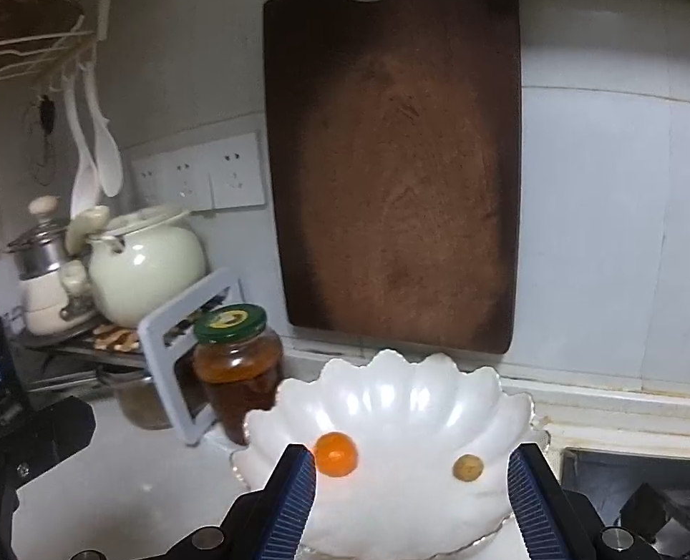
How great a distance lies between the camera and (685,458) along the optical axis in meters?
0.329

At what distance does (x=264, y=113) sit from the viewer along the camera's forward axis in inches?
19.27

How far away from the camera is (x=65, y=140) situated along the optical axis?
0.556 meters

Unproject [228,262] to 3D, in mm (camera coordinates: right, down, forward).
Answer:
(-161, -27, 596)

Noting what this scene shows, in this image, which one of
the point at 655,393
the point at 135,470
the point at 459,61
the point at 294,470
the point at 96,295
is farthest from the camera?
the point at 96,295

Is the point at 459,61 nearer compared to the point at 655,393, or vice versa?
the point at 459,61

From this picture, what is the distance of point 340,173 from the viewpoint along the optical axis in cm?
44.4

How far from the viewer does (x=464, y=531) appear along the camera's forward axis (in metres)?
0.314

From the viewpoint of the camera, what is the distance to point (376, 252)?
45.4 cm

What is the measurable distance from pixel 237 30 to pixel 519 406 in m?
0.532

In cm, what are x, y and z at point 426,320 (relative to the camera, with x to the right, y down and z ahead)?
(8.4, 4.1, 45.2)

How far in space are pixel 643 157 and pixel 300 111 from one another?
34.0 cm

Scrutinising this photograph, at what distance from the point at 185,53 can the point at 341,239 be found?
13.52 inches

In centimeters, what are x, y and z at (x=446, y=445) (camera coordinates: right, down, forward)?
(10.3, 17.1, 42.5)

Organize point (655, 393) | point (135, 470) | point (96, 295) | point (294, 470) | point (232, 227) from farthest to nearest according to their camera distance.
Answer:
point (232, 227)
point (96, 295)
point (135, 470)
point (655, 393)
point (294, 470)

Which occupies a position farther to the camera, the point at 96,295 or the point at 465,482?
the point at 96,295

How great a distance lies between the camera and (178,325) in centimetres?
48.4

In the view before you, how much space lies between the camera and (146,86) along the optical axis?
0.558m

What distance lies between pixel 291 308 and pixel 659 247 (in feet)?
1.359

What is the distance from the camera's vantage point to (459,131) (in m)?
0.374

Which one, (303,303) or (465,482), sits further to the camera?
(303,303)

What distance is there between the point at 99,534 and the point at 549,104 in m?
0.615

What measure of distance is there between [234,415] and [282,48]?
395 mm
